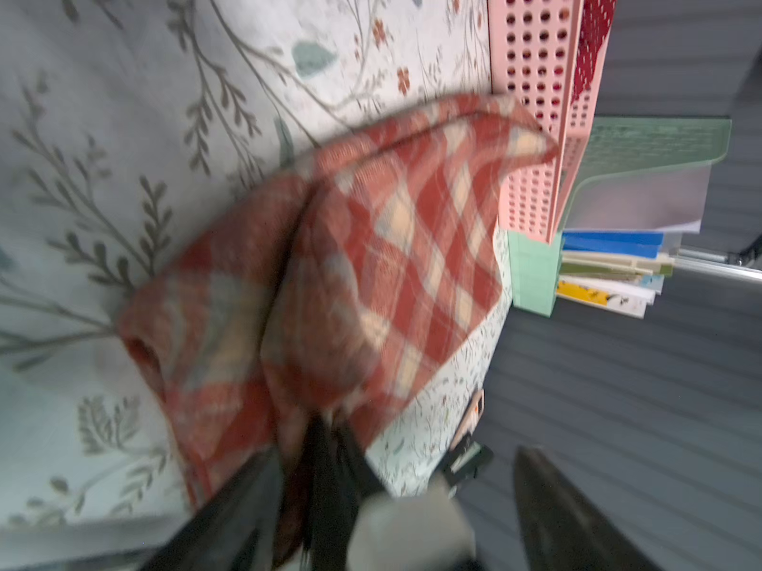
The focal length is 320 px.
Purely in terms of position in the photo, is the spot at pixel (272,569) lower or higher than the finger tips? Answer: The spot at pixel (272,569) is lower in the photo.
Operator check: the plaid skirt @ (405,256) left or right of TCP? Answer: Right.
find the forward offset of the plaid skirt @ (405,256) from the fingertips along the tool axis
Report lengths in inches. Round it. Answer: Roughly 7 inches ahead of the tips.
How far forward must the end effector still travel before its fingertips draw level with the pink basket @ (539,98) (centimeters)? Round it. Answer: About 32 centimeters along the axis.
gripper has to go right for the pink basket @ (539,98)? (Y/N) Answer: Y
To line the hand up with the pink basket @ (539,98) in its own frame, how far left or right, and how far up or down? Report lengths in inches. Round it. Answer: The gripper should go 6 inches to the right and 4 inches up.
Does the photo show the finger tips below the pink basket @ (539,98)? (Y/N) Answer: Y.
